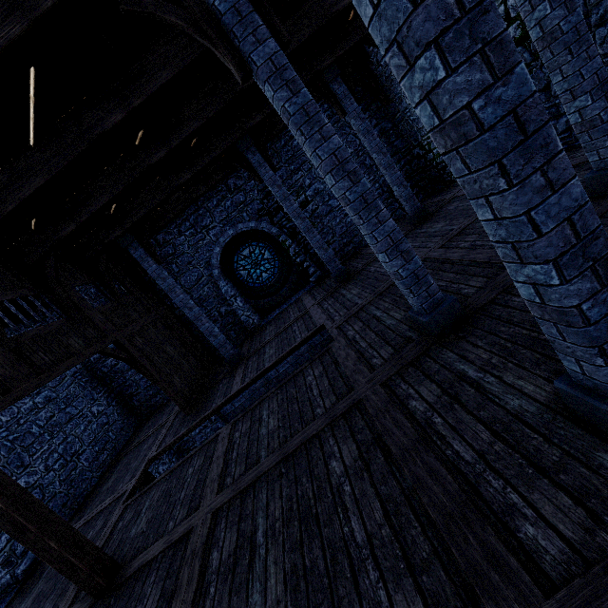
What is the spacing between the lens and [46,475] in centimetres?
868

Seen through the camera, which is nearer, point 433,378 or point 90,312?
point 433,378

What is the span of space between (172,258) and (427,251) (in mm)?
9615

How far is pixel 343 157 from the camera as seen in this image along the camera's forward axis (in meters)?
3.71

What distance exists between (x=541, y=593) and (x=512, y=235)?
78.9 inches

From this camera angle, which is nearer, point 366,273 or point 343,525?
point 343,525

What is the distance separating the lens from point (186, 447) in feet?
45.2

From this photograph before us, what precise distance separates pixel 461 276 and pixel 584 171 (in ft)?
10.0

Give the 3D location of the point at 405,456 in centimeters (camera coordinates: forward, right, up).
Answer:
(300, 100, -151)

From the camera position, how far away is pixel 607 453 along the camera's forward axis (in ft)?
6.67

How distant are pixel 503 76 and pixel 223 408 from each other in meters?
8.36

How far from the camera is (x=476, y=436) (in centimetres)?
273

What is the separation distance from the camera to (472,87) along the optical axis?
1.39 meters

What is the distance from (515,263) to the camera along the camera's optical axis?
1.83 meters

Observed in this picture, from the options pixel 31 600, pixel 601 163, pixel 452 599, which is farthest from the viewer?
pixel 31 600

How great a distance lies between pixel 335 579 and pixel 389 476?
0.94m

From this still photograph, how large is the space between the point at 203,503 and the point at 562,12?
26.7ft

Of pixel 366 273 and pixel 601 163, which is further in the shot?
pixel 366 273

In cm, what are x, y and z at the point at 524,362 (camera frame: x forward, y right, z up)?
(304, 221, -58)

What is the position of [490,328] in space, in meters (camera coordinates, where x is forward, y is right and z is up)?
(3.76, 2.31, -0.30)

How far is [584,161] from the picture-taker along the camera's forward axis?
5.80 m

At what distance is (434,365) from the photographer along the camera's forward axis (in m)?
3.88

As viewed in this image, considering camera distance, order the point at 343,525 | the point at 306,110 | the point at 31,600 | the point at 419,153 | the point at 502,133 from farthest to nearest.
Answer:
the point at 419,153 → the point at 31,600 → the point at 306,110 → the point at 343,525 → the point at 502,133
